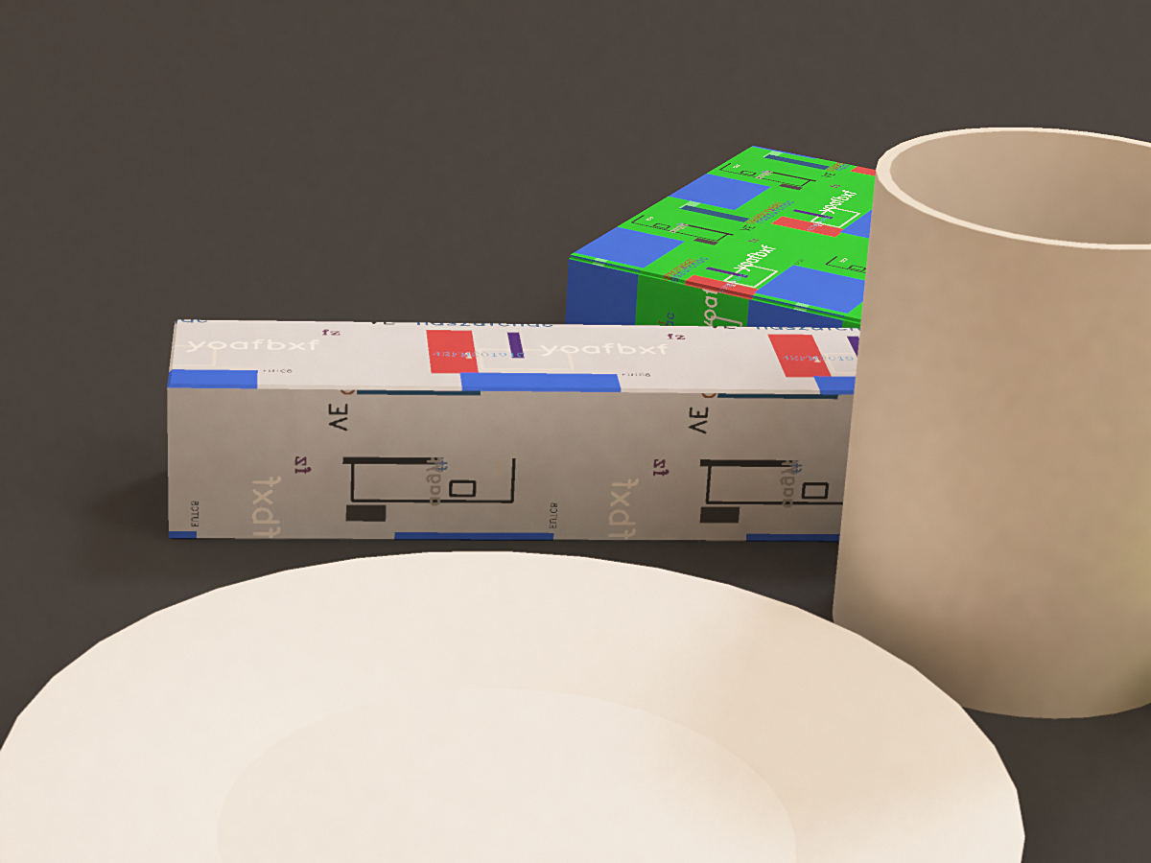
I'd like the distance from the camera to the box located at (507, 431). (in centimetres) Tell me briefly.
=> It's roughly 66.7 centimetres from the lens.
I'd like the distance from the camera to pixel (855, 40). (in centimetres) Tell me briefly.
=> It's roughly 114.3 centimetres from the lens.
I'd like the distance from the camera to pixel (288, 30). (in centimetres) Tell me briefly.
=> It's roughly 111.3 centimetres from the lens.
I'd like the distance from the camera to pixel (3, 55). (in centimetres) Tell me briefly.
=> It's roughly 105.9 centimetres from the lens.
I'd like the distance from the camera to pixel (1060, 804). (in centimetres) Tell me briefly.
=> It's roughly 57.5 centimetres from the lens.
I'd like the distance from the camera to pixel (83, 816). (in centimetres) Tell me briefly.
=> It's roughly 52.7 centimetres from the lens.
